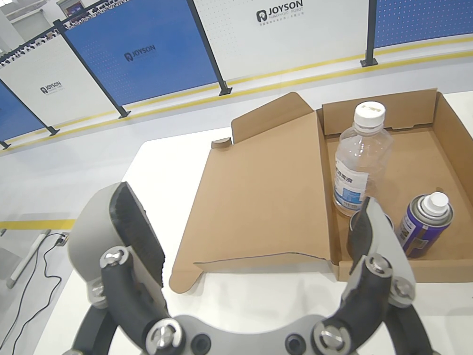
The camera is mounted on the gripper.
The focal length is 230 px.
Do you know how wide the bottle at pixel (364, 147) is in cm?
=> 6
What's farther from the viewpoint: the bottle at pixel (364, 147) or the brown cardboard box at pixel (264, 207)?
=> brown cardboard box
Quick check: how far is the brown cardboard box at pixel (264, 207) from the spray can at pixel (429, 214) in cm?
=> 22
